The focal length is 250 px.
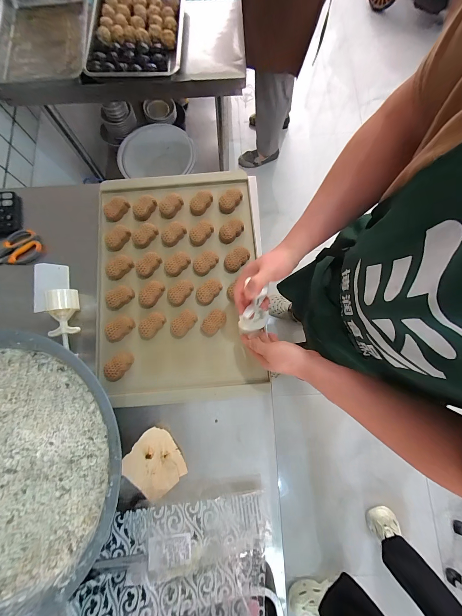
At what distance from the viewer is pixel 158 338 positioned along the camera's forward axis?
2.022 feet

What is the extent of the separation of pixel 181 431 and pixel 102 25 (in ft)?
3.822

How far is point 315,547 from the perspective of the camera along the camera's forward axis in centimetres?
137.2

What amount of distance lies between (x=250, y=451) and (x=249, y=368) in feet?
0.583

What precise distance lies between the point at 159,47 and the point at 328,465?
2119 mm

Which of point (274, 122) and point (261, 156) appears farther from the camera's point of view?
point (261, 156)

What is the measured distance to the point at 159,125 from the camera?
130.4 centimetres

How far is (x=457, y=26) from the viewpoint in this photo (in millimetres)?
222

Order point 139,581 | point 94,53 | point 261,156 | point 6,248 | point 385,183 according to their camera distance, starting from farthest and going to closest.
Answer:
point 261,156, point 94,53, point 6,248, point 139,581, point 385,183

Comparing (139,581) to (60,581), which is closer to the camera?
(60,581)

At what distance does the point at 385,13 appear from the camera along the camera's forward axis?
157.5cm

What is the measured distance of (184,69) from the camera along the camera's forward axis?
778mm

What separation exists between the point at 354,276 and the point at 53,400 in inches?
23.55

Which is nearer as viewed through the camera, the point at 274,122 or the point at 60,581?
the point at 60,581

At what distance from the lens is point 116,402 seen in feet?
1.878

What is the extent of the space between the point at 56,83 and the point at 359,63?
1.964m

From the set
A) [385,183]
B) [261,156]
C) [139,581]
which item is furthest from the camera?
[261,156]

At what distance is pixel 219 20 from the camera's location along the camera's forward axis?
33.07 inches

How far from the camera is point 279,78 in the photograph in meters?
1.096

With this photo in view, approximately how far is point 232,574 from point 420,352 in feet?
1.742

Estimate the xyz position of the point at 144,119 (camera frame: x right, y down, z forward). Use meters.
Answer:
(-0.458, -0.999, 1.343)

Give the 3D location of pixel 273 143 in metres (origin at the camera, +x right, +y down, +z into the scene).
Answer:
(0.259, -0.999, 1.536)

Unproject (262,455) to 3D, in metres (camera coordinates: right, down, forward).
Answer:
(0.069, 0.319, 0.548)
